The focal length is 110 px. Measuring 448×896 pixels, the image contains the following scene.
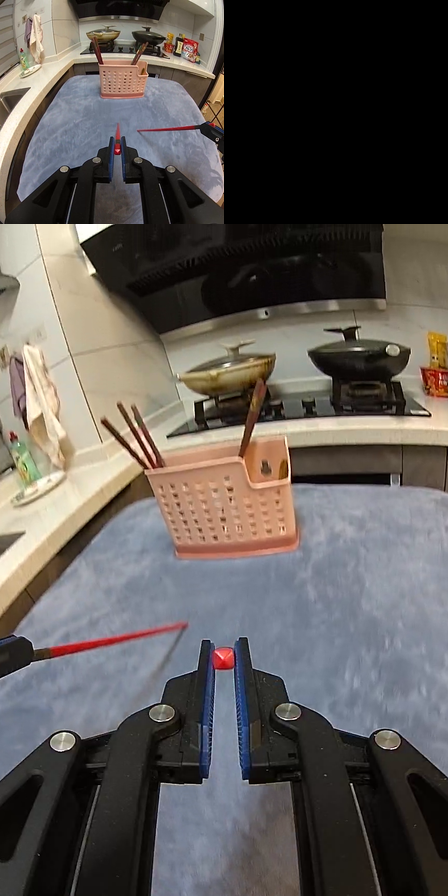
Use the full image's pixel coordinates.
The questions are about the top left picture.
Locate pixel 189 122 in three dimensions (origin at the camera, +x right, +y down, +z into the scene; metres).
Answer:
(0.306, 0.042, 0.340)

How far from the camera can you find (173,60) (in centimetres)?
70.4

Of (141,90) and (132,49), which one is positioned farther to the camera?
(132,49)

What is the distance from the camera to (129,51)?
0.801 m

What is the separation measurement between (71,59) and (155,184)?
0.843m

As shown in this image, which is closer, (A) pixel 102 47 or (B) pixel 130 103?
(B) pixel 130 103

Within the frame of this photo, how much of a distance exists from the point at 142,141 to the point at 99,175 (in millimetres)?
261

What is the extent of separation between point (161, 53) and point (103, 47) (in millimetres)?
537

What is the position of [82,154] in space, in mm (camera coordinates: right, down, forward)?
(-81, 116, 269)

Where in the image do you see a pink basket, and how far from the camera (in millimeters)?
(122, 82), 385 millimeters

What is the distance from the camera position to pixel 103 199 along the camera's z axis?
0.187m

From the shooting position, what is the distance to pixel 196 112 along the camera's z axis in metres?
0.375

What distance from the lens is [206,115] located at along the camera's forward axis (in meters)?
1.063

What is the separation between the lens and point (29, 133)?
0.332m

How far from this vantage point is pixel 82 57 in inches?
27.10

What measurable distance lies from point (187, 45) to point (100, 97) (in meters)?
1.099

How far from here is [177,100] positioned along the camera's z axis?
16.92 inches

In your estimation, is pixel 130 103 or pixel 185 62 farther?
pixel 185 62
